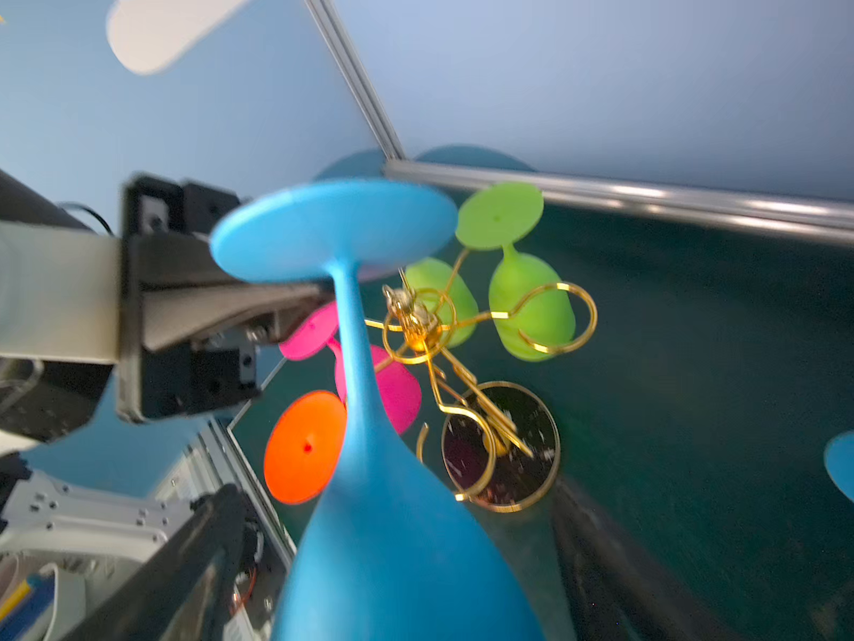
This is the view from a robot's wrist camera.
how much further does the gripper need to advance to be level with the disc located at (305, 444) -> about 5.2in
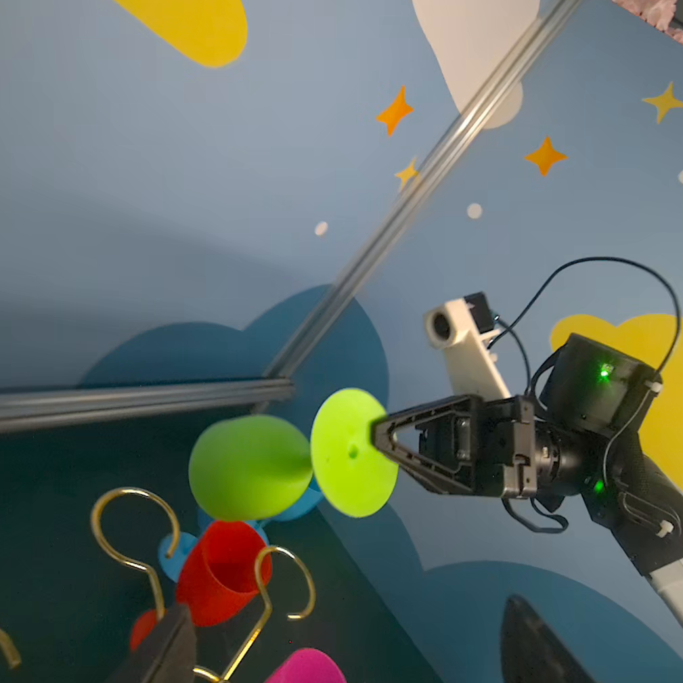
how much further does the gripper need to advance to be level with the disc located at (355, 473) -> about 6.6in
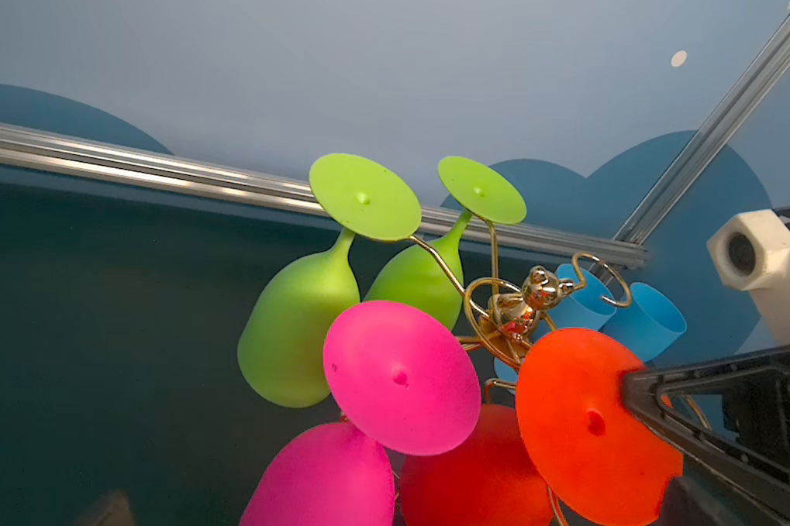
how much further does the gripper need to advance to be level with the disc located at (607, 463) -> about 3.2in
